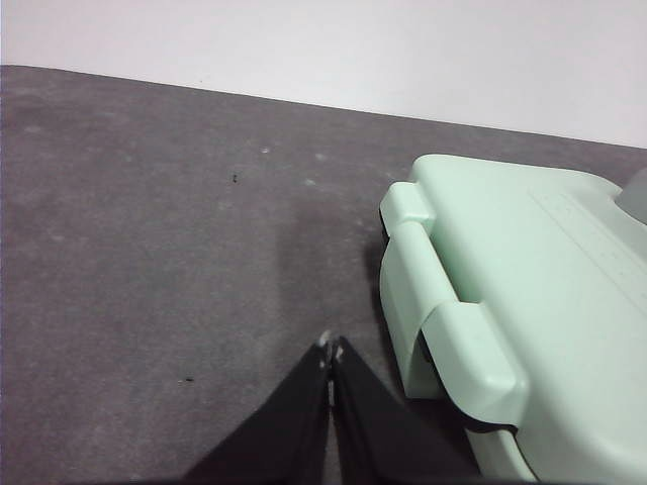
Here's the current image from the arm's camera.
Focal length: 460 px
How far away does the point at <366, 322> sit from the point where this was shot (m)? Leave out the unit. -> 0.308
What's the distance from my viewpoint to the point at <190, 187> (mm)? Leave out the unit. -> 421
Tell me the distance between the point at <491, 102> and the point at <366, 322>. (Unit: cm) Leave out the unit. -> 54.6
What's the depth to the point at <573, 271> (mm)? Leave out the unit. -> 235
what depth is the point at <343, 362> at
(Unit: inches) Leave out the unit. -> 4.1
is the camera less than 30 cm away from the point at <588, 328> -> yep
